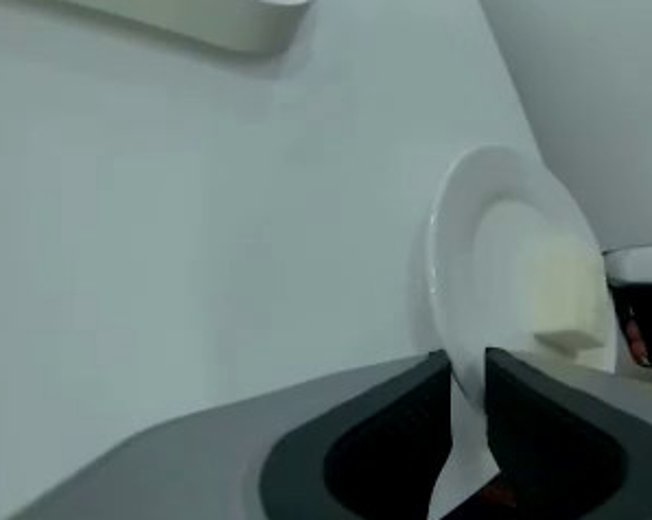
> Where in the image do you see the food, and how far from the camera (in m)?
(563, 287), 0.133 m
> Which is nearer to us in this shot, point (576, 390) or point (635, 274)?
Point (576, 390).
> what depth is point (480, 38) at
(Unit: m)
0.267 m.
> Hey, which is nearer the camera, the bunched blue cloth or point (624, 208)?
No bunched blue cloth in view, so I can't say.
